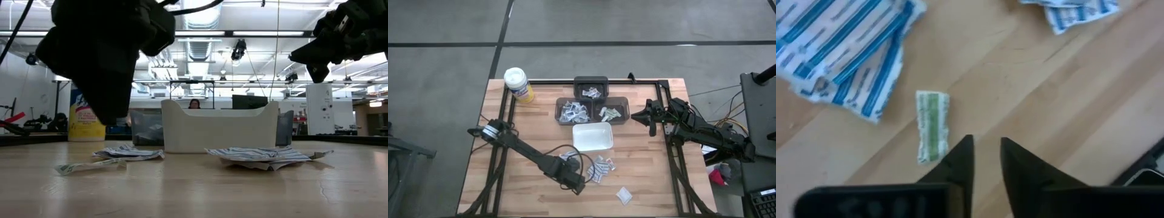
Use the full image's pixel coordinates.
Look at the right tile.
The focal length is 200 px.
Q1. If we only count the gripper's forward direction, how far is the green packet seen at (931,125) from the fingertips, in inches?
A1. 1.3 in

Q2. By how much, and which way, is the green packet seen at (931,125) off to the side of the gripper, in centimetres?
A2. 3.9 cm left

